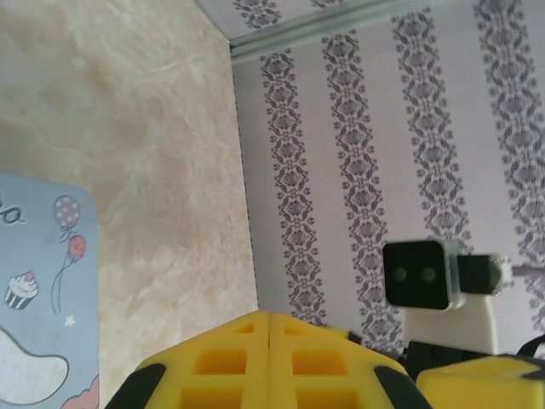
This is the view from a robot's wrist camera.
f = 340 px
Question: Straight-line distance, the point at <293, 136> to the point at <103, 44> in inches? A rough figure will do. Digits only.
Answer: 17

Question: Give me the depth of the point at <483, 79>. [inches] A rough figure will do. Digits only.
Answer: 23

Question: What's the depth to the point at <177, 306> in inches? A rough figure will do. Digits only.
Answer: 15

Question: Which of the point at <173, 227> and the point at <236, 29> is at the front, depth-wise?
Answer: point at <173, 227>

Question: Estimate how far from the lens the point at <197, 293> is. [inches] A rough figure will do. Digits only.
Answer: 17

